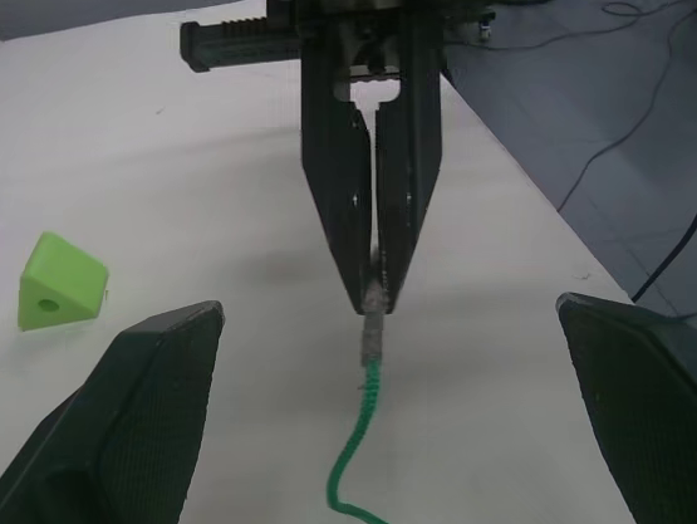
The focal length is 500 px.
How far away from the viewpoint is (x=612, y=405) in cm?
8.1

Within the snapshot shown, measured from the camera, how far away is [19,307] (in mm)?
195

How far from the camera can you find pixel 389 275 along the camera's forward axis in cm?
11.7

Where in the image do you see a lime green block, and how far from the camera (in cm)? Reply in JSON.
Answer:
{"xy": [62, 282], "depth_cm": 19.6}

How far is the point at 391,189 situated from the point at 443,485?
0.279 feet

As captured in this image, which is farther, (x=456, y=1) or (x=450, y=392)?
(x=450, y=392)

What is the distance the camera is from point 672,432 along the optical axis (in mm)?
66

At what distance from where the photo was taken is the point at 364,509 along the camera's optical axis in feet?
0.445

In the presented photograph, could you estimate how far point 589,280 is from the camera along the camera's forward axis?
0.192 m

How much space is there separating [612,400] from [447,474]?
0.072 meters

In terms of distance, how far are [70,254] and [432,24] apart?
17.1 centimetres

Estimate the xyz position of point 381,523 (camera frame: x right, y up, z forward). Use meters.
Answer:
(0.009, -0.071, 0.132)

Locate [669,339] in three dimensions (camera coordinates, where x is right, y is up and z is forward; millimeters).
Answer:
(46, -11, 70)

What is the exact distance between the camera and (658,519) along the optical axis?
0.070 m

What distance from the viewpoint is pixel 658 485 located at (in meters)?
0.070

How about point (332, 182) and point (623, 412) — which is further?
point (332, 182)
